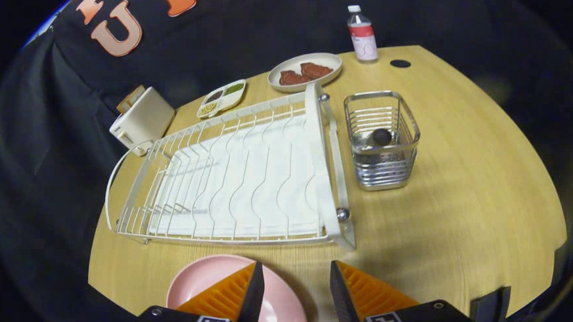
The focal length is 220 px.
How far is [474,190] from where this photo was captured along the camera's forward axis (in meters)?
0.192

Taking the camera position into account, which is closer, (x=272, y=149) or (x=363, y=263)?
(x=363, y=263)

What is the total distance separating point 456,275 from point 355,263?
12.2cm

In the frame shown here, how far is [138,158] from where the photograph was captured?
0.581m

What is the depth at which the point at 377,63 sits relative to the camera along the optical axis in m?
0.449

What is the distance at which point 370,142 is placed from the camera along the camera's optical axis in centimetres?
26.6

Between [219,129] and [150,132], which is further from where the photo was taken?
[150,132]

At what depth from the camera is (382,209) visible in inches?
9.03

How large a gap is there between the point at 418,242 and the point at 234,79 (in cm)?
77.5

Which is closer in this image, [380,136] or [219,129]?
[380,136]

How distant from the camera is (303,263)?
0.222m

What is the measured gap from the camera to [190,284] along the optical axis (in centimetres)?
23.4

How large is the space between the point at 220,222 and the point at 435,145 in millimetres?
344

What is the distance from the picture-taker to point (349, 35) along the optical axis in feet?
1.734

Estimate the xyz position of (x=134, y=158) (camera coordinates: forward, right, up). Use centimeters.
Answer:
(59.9, -51.5, 2.2)

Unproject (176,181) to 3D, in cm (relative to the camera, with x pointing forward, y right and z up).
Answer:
(40.6, -23.0, -4.4)

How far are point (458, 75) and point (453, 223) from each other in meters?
0.400
